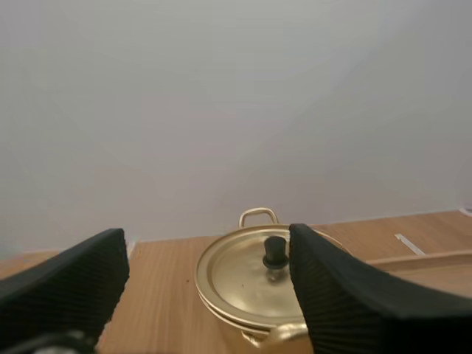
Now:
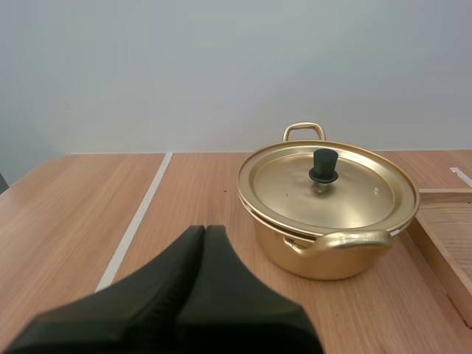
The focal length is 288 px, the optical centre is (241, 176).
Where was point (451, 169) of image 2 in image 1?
[396, 236]
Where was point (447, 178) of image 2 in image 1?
[393, 245]
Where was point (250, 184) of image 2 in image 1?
[208, 278]
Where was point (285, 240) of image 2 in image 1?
[243, 334]
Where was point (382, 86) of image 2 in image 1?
[324, 167]
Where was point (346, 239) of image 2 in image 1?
[296, 330]
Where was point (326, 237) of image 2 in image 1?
[278, 330]
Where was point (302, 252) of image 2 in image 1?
[259, 345]
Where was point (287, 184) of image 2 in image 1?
[243, 274]
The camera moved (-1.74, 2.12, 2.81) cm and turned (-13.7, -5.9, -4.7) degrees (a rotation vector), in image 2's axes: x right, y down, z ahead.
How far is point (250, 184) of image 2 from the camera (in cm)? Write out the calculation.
Same point in image 1: (208, 278)
Lens distortion: small
Without the rotation = (208, 278) rotated by (13.7, 5.9, 4.7) degrees = (234, 203)
Shift in y = 203 - 184 = 19 px
Pixels from centre = 203 - 176 = 27 px
Depth = (focal length × move down - pixels from centre × move ahead) / shift = (288 × 2.12 - 27 × 2.81) / 19 = (610.56 - 75.87) / 19 = 534.69 / 19 = 28.1 cm
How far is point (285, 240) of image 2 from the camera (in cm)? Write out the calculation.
Same point in image 1: (243, 334)
Lens distortion: small
Without the rotation = (243, 334) rotated by (13.7, 5.9, 4.7) degrees = (262, 255)
Shift in x = 262 - 285 = -23 px
Pixels from centre = 262 - 241 = 21 px
Depth = (focal length × move right - pixels from centre × move ahead) / shift = (288 × (-1.74) - 21 × 2.81) / (-23) = (-501.12 - 59.01) / (-23) = -560.13 / (-23) = 24.4 cm
